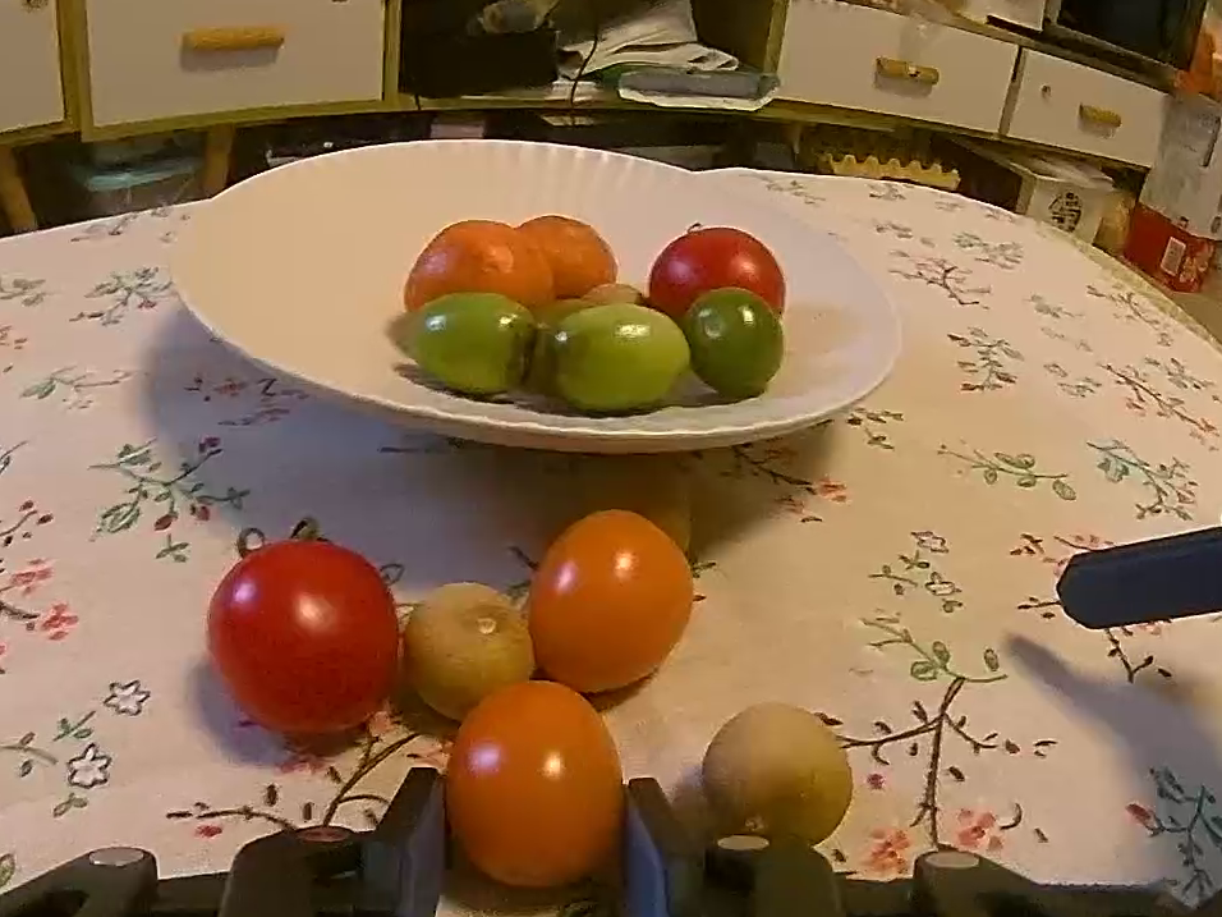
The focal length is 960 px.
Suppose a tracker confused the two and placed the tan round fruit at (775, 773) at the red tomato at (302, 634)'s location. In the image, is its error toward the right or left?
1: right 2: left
2: left

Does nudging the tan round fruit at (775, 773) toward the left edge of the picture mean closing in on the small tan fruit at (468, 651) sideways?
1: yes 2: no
1: yes

